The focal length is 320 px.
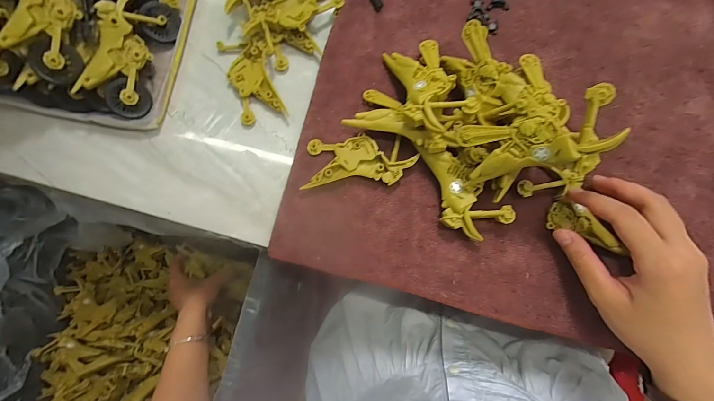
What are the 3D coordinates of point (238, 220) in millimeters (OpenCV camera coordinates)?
(-114, 19, 307)

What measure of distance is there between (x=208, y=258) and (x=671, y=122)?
601 millimetres

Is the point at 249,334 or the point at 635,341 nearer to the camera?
the point at 635,341

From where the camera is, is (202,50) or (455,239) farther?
(202,50)

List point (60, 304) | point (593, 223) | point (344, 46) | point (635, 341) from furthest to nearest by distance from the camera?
point (60, 304) → point (344, 46) → point (593, 223) → point (635, 341)

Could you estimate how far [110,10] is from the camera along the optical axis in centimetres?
28.6

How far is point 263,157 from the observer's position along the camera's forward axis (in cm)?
31.0

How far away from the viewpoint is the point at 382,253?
0.936 ft

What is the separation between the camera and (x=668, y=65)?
0.283 m

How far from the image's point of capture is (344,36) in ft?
1.005

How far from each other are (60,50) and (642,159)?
1.688ft

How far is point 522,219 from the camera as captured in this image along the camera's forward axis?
28.1 cm

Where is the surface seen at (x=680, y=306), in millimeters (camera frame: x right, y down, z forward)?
(209, 69, 205)

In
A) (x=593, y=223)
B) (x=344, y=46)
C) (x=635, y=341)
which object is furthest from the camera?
(x=344, y=46)

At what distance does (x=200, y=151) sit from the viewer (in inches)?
12.46

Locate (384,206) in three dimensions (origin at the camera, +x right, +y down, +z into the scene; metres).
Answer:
(0.025, 0.006, 0.291)

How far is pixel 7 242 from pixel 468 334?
0.643 m

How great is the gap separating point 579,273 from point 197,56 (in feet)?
1.321

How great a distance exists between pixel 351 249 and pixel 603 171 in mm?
236

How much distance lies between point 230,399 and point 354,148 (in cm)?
33.7

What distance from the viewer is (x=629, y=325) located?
0.722ft

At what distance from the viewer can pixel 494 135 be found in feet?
0.777

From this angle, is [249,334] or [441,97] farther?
[249,334]
